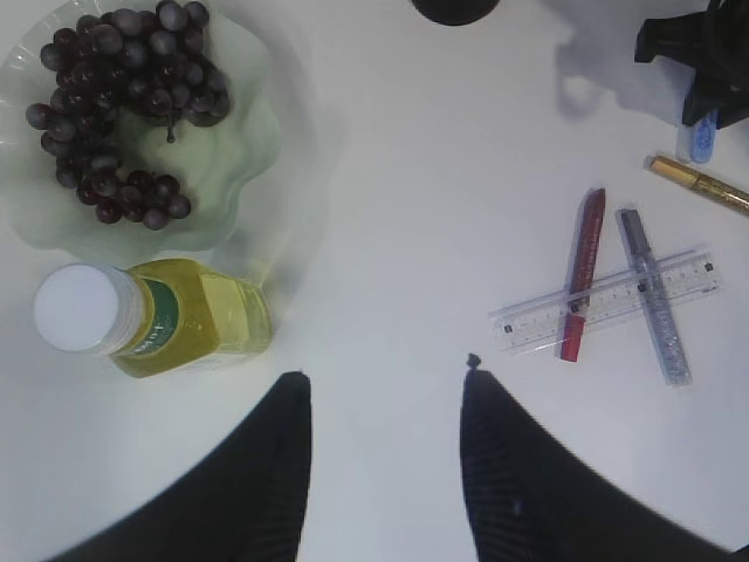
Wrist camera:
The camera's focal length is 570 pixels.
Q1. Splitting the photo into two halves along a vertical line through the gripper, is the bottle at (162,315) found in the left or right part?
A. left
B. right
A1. A.

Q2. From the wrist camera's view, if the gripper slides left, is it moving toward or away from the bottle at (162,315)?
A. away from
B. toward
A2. B.

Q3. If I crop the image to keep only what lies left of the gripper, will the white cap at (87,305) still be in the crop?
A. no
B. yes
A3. B.

